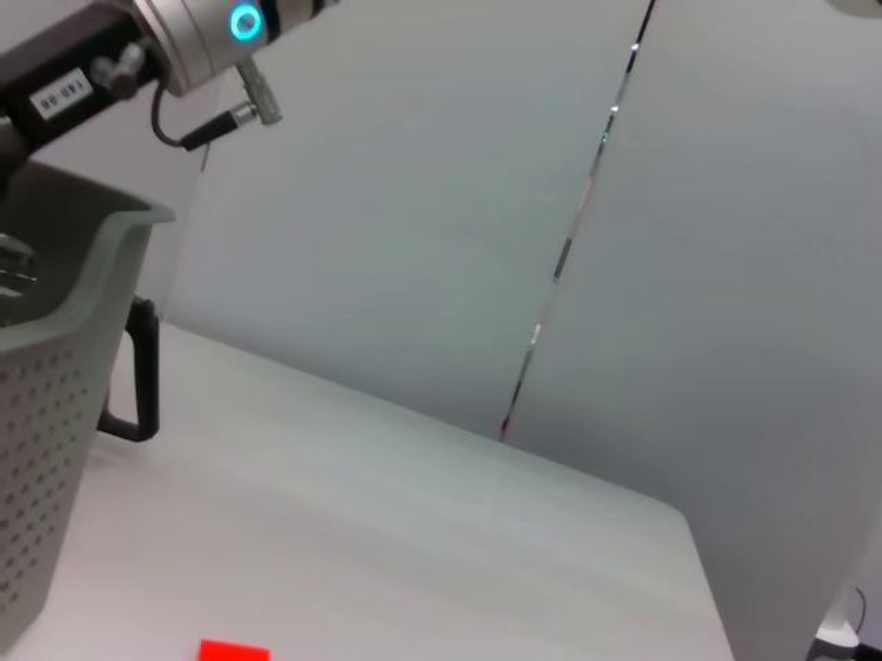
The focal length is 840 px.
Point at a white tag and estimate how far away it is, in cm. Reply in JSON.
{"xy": [65, 95], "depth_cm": 37.2}
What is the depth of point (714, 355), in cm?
87.5
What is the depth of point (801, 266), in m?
0.853
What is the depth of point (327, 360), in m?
0.901
